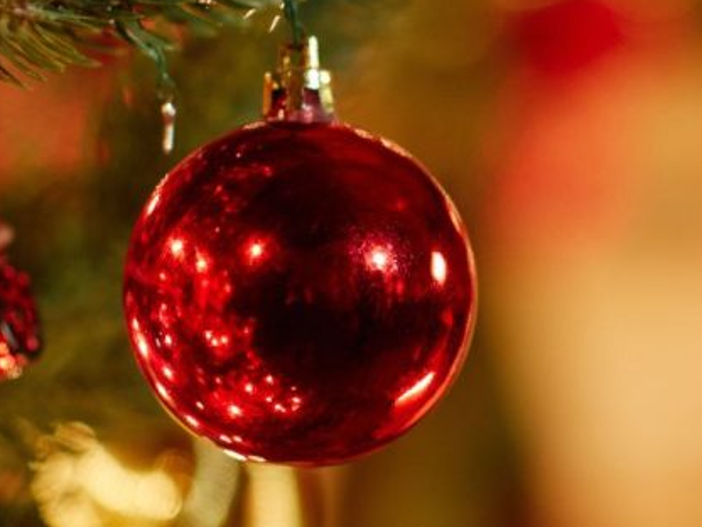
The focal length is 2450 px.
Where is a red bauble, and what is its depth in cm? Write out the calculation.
Position in the image: (301, 291)
Endpoints: (127, 259), (469, 321)
Size in pixels = √((469 − 127)² + (321 − 259)²) = 348 px
Actual size ≈ 6.1 cm
Depth = focal length × actual size / size in pixels = 2450 × 6.1 / 348 = 42.9 cm
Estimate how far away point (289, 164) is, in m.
0.436
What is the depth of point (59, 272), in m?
0.549
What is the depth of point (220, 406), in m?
0.433
